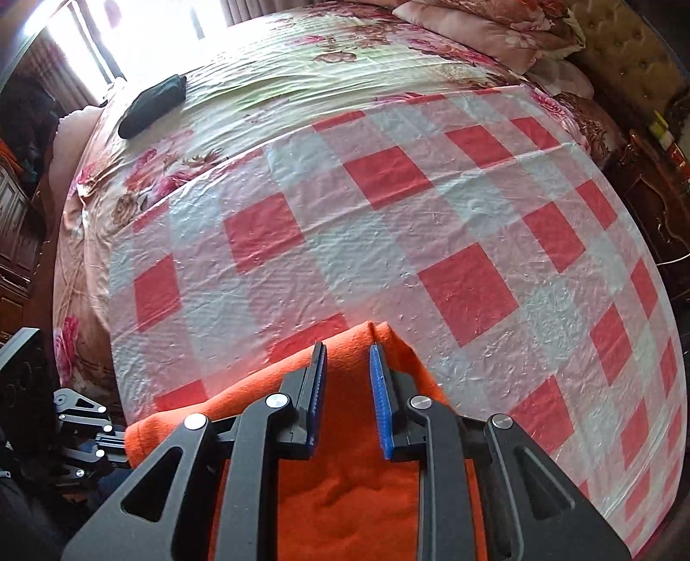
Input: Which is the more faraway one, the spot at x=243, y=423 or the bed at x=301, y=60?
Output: The bed at x=301, y=60 is further away.
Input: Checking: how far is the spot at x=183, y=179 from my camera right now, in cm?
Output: Looks like 39 centimeters.
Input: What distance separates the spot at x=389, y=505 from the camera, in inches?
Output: It's roughly 4 inches from the lens.
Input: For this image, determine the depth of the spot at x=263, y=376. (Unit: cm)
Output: It's roughly 14 centimeters from the lens.
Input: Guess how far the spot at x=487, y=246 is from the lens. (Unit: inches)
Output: Estimated at 7 inches.
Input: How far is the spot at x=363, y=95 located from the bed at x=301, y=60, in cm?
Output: Around 30 centimeters, point to point.
